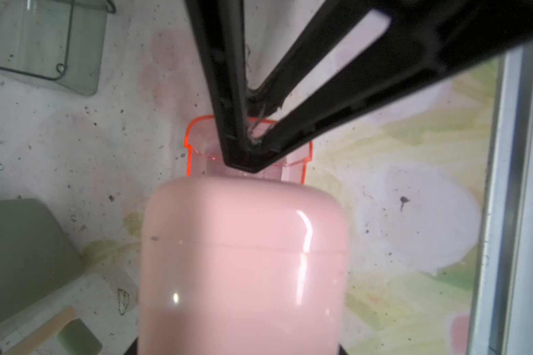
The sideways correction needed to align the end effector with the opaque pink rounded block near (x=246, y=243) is 0.1 in to the right.
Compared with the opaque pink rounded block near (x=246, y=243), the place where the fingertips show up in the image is lower.
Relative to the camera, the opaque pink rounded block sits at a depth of 2.1 in.
